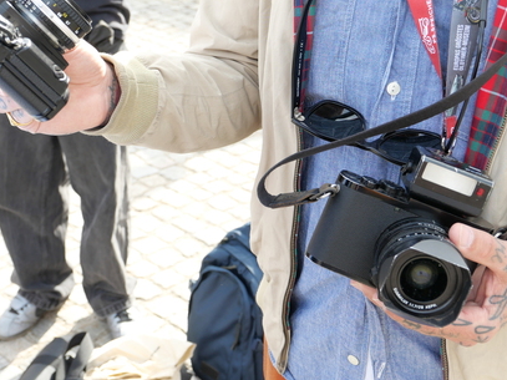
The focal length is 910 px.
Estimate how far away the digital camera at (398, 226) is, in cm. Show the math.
Endpoints: (327, 201), (475, 268)
Actual size ≈ 12.3 cm
Apparent size = √((475 - 327)² + (268 - 201)²) = 162 px
Depth = focal length × actual size / apparent size = 910 × 12.3 / 162 = 69.1 cm
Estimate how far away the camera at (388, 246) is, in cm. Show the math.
Endpoints: (327, 199), (476, 266)
Actual size ≈ 12.3 cm
Apparent size = √((476 - 327)² + (266 - 199)²) = 163 px
Depth = focal length × actual size / apparent size = 910 × 12.3 / 163 = 68.7 cm
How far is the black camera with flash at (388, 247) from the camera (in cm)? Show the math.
Endpoints: (327, 200), (476, 267)
Actual size ≈ 12.3 cm
Apparent size = √((476 - 327)² + (267 - 200)²) = 163 px
Depth = focal length × actual size / apparent size = 910 × 12.3 / 163 = 68.7 cm
